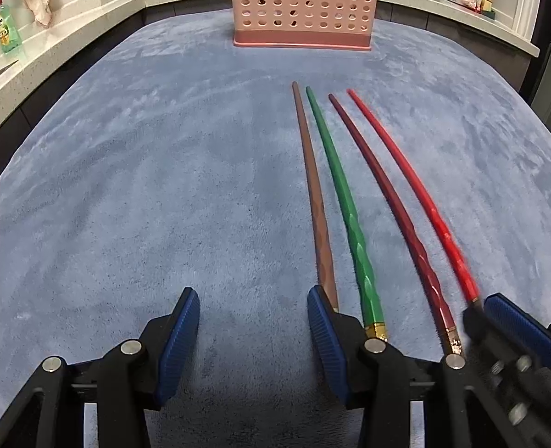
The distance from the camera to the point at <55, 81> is 30 cm.
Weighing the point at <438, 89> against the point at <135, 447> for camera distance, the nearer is the point at <135, 447>.
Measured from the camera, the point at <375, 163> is 17 cm away.
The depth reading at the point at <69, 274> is 13 cm.
